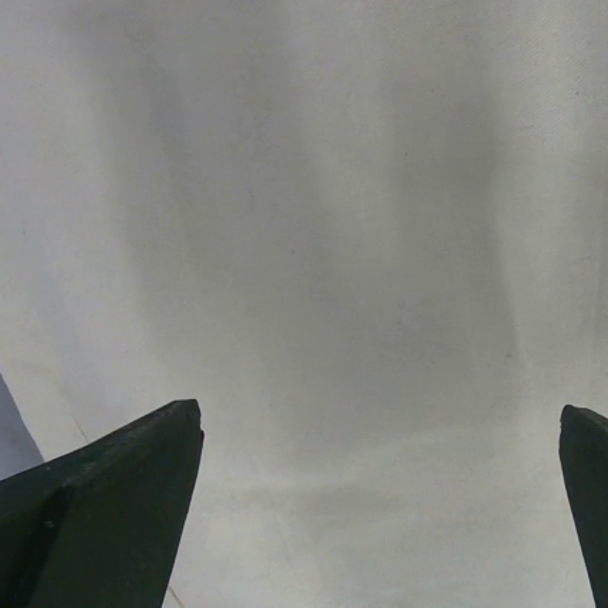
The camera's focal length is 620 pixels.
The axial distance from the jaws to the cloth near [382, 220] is 0.054 meters.
